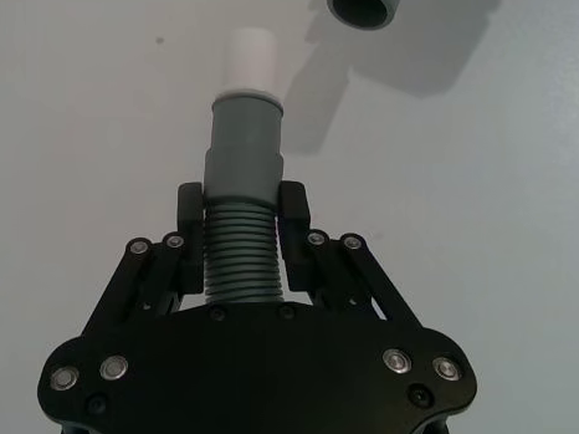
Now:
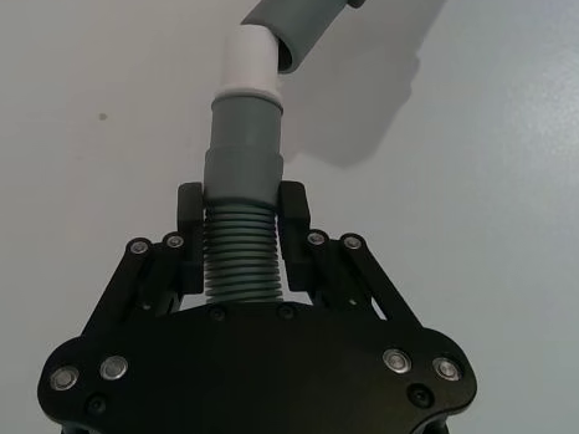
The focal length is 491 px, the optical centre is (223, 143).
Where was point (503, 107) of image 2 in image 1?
[575, 38]
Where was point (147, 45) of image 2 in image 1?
out of view
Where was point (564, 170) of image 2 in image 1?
out of view
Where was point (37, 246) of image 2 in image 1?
[95, 152]
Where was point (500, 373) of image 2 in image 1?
[550, 293]
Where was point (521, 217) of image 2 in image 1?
out of view
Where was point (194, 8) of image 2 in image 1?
out of view
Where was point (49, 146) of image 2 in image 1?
[108, 60]
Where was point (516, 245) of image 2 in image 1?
[577, 173]
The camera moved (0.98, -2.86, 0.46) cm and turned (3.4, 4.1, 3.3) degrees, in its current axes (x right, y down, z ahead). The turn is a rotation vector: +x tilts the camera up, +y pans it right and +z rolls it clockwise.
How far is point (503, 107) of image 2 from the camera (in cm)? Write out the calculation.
Match in image 1: (575, 38)
Lens distortion: small
With the camera's turn undone = (575, 38) rotated by (-3.4, -4.1, -3.3) degrees = (515, 54)
Disparity in y = 54 - 107 = -53 px
Pixels from centre = 54 - 143 = -89 px
Depth = (focal length · move down - pixels from centre · move ahead) / disparity = (491 · (-2.86) - (-89) · 0.46) / (-53) = (-1404.26 - (-40.94)) / (-53) = -1363.32 / (-53) = 25.7 cm
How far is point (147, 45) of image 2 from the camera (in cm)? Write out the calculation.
Match in image 1: out of view, so can't triangulate
Depth ≈ 30.5 cm
